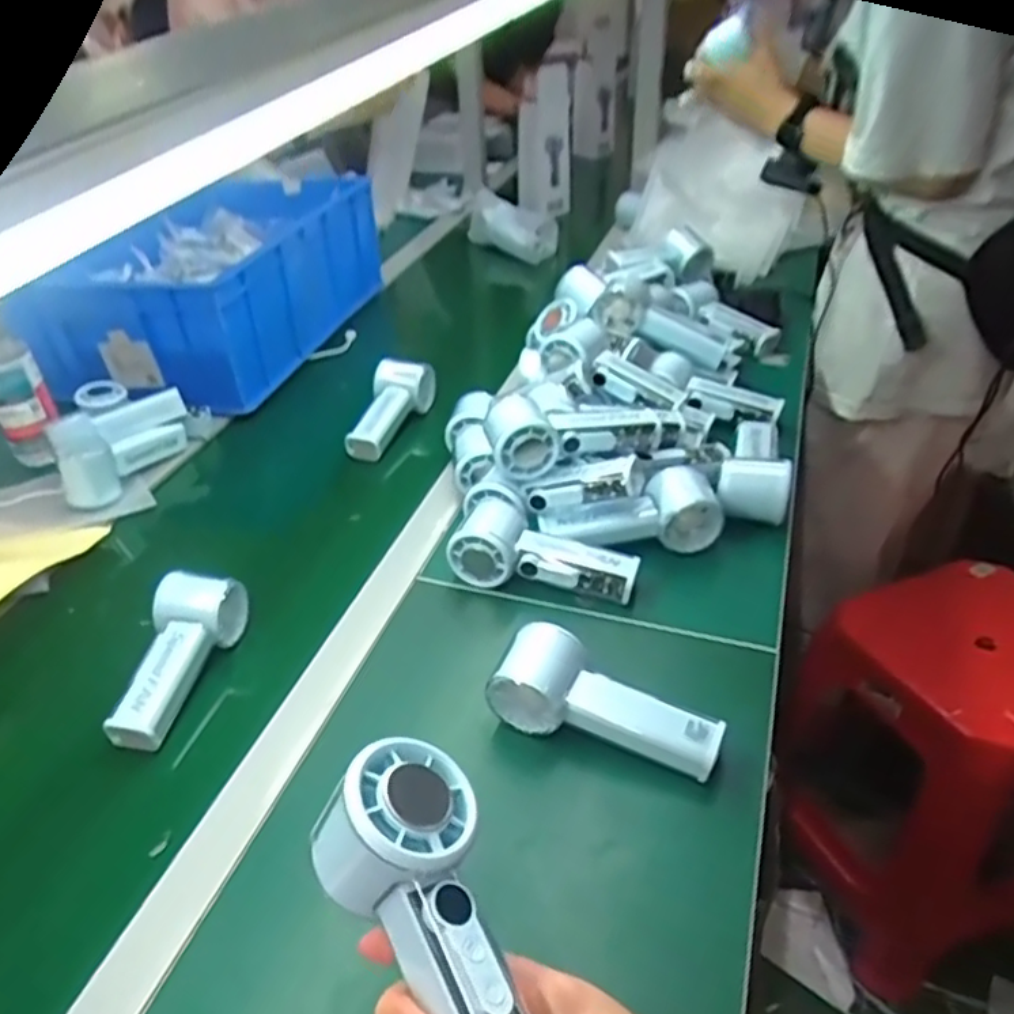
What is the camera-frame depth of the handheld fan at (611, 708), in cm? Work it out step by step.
Edge pixels: (503, 658), (709, 778)
Physical span across the view ≈ 15.9 cm
Apparent span = sqrt((709 - 503)^2 + (778 - 658)^2) = 238 px
Focal length ≈ 790 px
Depth = focal length * physical span / apparent span = 790 * 15.9 / 238 = 52.8 cm
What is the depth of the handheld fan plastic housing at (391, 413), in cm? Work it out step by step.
Edge pixels: (413, 362), (368, 462)
Physical span across the view ≈ 12.3 cm
Apparent span = sqrt((413 - 368)^2 + (462 - 362)^2) = 110 px
Depth = focal length * physical span / apparent span = 790 * 12.3 / 110 = 88.3 cm
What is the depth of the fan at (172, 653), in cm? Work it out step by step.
Edge pixels: (213, 576), (145, 751)
Physical span across the view ≈ 14.3 cm
Apparent span = sqrt((213 - 145)^2 + (751 - 576)^2) = 188 px
Depth = focal length * physical span / apparent span = 790 * 14.3 / 188 = 60.1 cm
